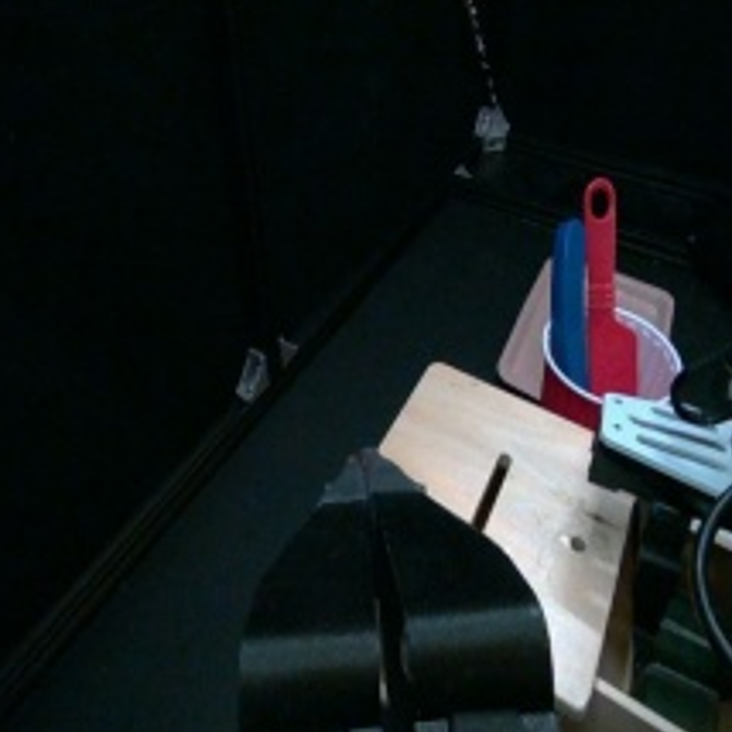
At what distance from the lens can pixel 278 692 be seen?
0.063m

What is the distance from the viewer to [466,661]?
64 millimetres

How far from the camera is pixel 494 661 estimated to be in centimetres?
6.4

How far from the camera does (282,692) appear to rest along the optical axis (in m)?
0.063

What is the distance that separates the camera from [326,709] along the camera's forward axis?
63 millimetres
